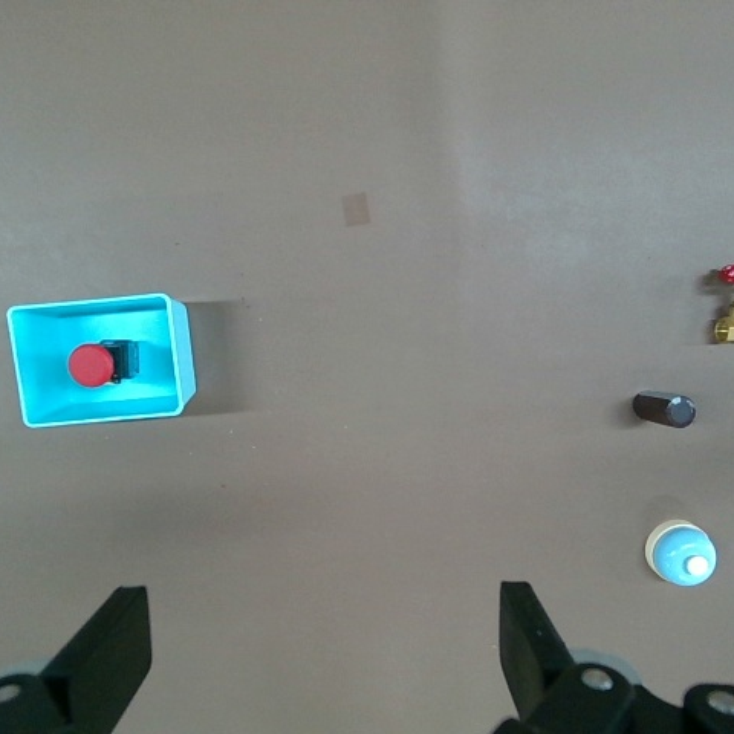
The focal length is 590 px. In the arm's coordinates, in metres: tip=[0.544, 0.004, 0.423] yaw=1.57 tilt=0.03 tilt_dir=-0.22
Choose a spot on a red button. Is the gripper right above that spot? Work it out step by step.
Red button: pixel (90, 363)
Spot straight below the gripper: (359, 383)
Gap right in the picture ≈ -0.229 m
Gap up in the picture ≈ 0.034 m
Picture right, in the arm's axes = (cos(yaw), sin(yaw)) = (cos(1.57), sin(1.57)) = (0.001, 1.000)
Picture up, in the arm's axes = (-sin(yaw), cos(yaw)) = (-1.000, 0.001)
Move = gap right * picture right + gap up * picture up = -0.229 * (0.001, 1.000) + 0.034 * (-1.000, 0.001) = (-0.034, -0.229) m
New position = tip + move = (0.544, 0.004) + (-0.034, -0.229) = (0.510, -0.225) m
Distance to move = sqrt((-0.034)^2 + (-0.229)^2) = 0.232 m
Lined up (within 0.02 m)? 0.232 >= 0.02, so no
